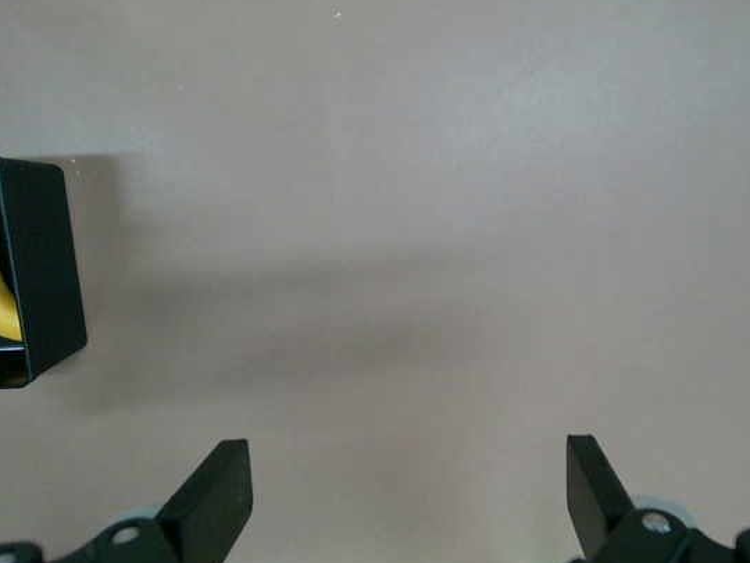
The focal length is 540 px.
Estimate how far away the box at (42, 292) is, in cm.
58.4
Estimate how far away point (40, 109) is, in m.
0.613
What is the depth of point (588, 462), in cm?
13.2
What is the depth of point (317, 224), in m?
0.625
